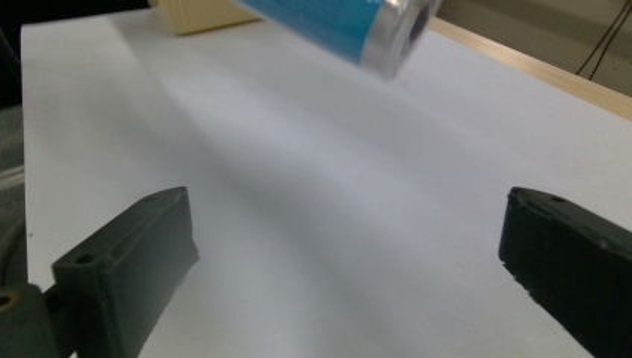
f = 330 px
Input: Of the two, the spot at pixel (529, 97) and the spot at pixel (172, 309), which is closest to the camera? Use a full sentence.
Output: Between the spot at pixel (529, 97) and the spot at pixel (172, 309), the one that comes first in depth is the spot at pixel (172, 309).
Input: Which is the far one, the spot at pixel (43, 38) or the spot at pixel (520, 30)? Use a full sentence.
Output: When the spot at pixel (43, 38) and the spot at pixel (520, 30) are compared by camera distance, the farther is the spot at pixel (520, 30).
Input: is the spot at pixel (140, 115) further away than 68 centimetres from cam
Answer yes or no.
Output: No
Input: Where along the depth axis is the spot at pixel (91, 154), counting from the camera in cm? No need to be exact. Use a full sentence.
Output: Judging by eye, the spot at pixel (91, 154) is 27 centimetres from the camera.
Input: The spot at pixel (140, 115) to the spot at pixel (409, 294), how far in cm? No need to be exact. Use a full sentence.
Output: The straight-line distance between the spot at pixel (140, 115) and the spot at pixel (409, 294) is 29 centimetres.
Input: depth of the spot at pixel (409, 294)
(Unit: cm) No need to be exact. Use a full sentence.
Output: The z-distance from the camera to the spot at pixel (409, 294) is 19 centimetres.
